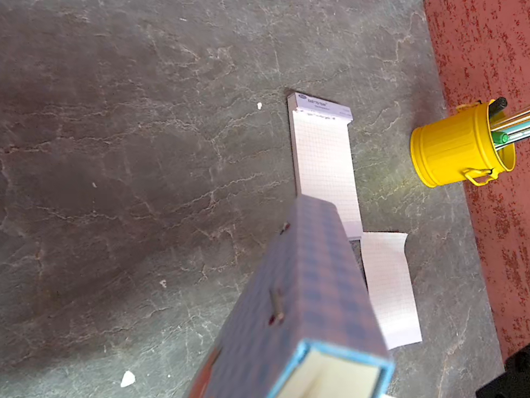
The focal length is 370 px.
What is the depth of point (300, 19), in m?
0.44
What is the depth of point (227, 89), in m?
0.34
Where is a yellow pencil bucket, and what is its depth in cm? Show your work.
Pixel: (453, 146)
Edge pixels: (417, 172), (491, 136)
Size in the image = sqrt((491 - 417)^2 + (172 - 136)^2) = 82 px
Real size ≈ 11.1 cm
Depth = focal length * real size / size in the image = 370 * 11.1 / 82 = 50.1 cm
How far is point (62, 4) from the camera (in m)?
0.26
